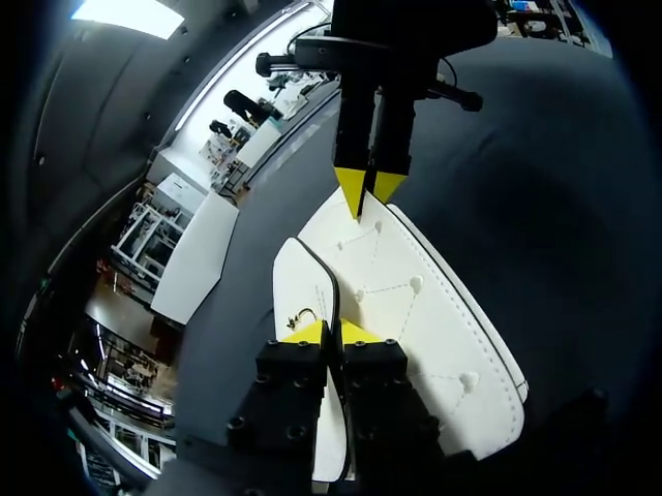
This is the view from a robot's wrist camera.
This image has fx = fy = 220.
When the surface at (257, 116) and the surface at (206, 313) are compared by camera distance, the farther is the surface at (257, 116).
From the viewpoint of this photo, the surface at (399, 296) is 10.1 cm away.
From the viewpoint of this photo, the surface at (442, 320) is 7.7 cm away.
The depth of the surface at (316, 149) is 52.9 cm.
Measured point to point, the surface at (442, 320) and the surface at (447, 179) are 15.9 cm apart.
